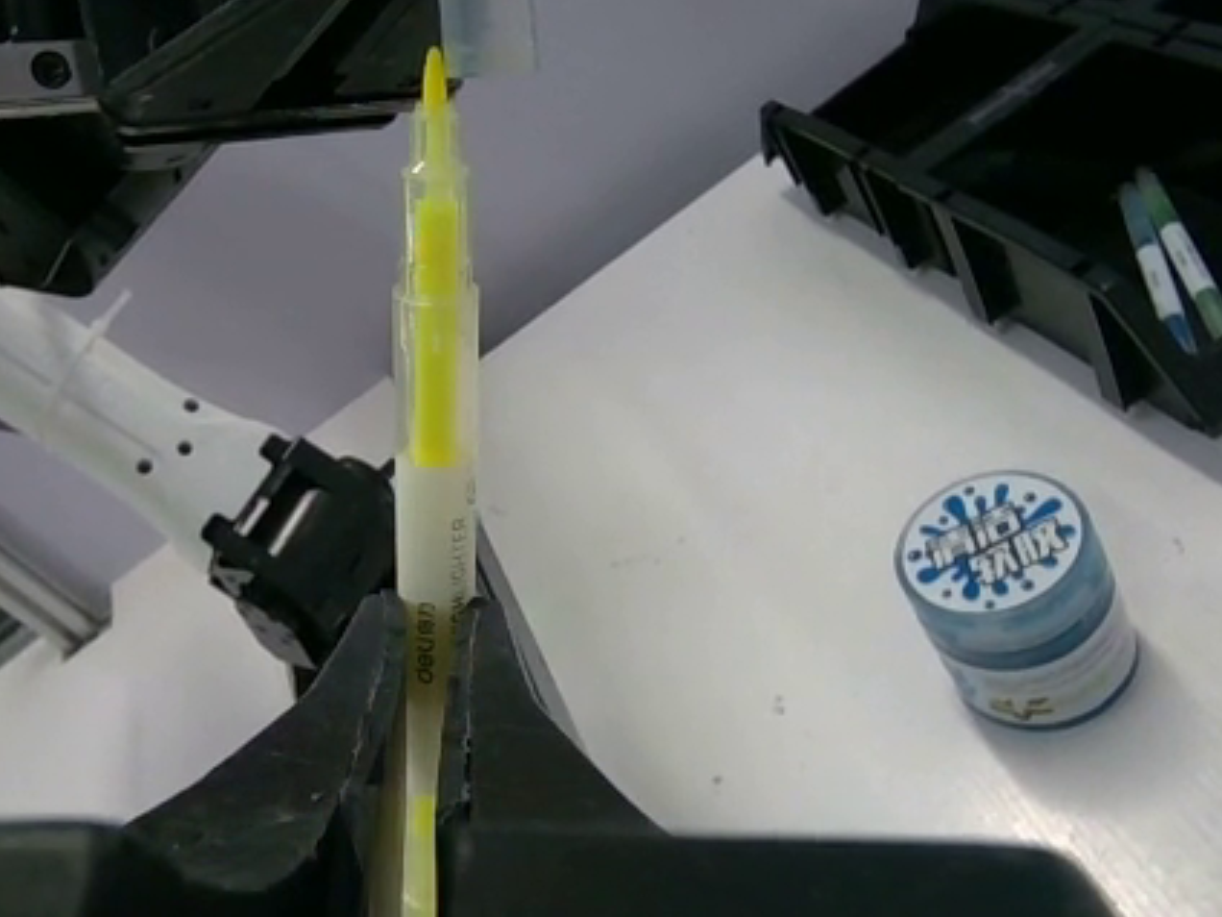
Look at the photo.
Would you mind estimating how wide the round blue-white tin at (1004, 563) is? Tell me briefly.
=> It's about 6.0 centimetres across.
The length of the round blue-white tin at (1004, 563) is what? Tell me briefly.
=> It's 9.1 centimetres long.
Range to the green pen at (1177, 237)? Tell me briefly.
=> It's about 49.5 centimetres away.
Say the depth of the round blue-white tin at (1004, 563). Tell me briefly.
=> Roughly 37.1 centimetres.
